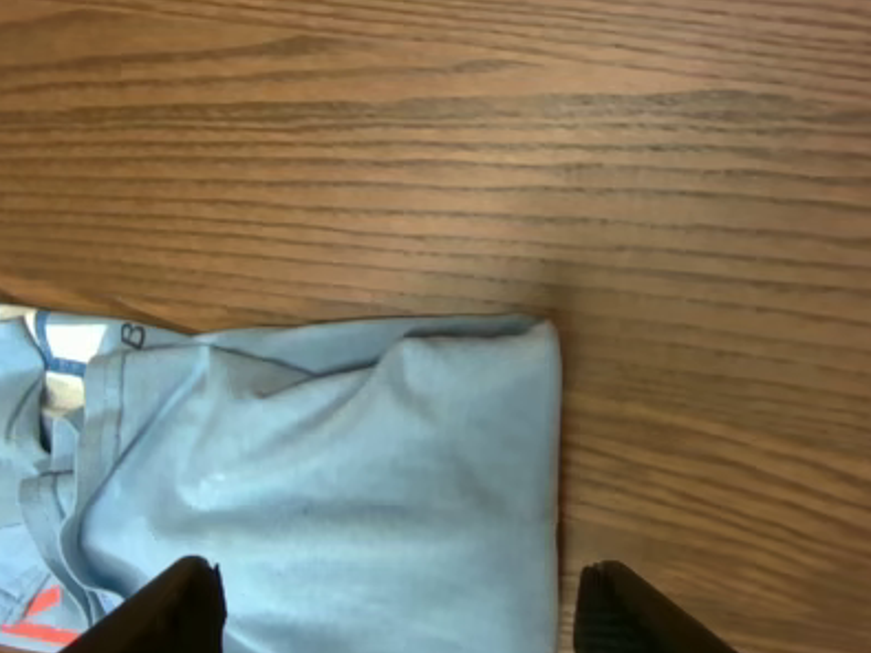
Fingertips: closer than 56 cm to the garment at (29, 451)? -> Yep
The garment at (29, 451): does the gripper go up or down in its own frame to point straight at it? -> Down
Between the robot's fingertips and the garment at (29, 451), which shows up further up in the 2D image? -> The garment at (29, 451)
